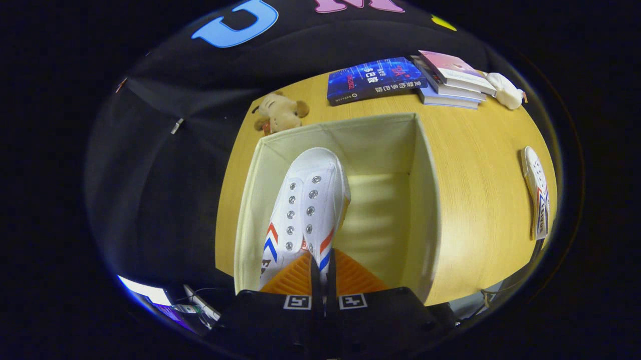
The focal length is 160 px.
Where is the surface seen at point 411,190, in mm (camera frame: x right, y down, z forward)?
(154, 18, 250)

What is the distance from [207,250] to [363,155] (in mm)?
962

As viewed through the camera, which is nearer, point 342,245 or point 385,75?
point 342,245

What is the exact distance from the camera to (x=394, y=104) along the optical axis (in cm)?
34.1

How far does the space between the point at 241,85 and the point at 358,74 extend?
0.579 meters

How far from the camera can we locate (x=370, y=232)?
0.260 meters

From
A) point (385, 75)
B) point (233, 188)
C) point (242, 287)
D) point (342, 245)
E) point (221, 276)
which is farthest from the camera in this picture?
point (221, 276)

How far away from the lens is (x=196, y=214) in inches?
28.05

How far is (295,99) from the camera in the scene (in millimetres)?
517

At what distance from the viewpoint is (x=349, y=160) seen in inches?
9.52

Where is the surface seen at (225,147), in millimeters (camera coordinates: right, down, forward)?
(-602, -238, 901)

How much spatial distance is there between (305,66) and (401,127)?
2.095 feet

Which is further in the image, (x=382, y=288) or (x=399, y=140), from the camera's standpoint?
(x=399, y=140)

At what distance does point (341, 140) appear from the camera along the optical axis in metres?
0.188

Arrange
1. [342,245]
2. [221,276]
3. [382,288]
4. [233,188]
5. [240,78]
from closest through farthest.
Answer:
[382,288]
[342,245]
[233,188]
[240,78]
[221,276]

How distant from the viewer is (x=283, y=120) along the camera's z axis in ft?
1.322

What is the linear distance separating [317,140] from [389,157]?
0.342 ft

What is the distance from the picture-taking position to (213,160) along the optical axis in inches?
32.80

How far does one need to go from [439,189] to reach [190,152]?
1.062m

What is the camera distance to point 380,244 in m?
0.244

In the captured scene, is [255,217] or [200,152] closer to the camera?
[255,217]

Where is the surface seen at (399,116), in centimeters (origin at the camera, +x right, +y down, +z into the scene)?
(7.1, -6.7, 12.7)

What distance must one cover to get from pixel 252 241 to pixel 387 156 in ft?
0.698
